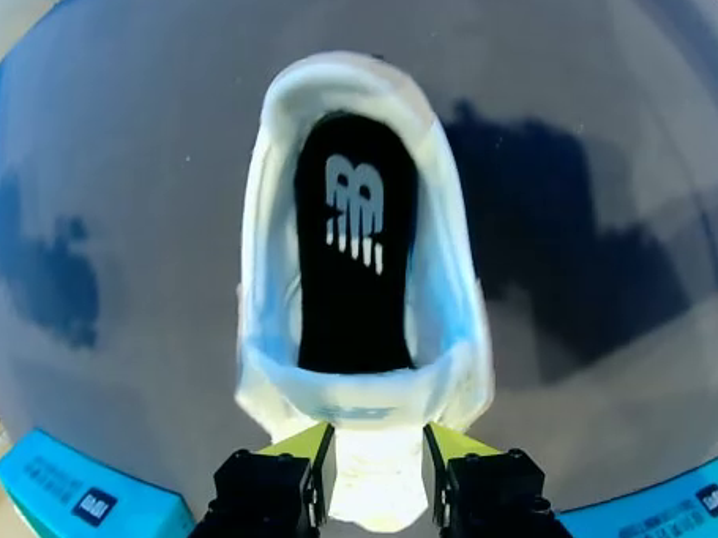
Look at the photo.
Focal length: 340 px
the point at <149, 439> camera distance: 27 cm
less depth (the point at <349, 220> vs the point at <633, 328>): the point at <349, 220>
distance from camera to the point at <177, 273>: 23 cm
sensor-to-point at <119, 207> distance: 22 cm
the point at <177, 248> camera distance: 22 cm
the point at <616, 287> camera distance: 19 cm
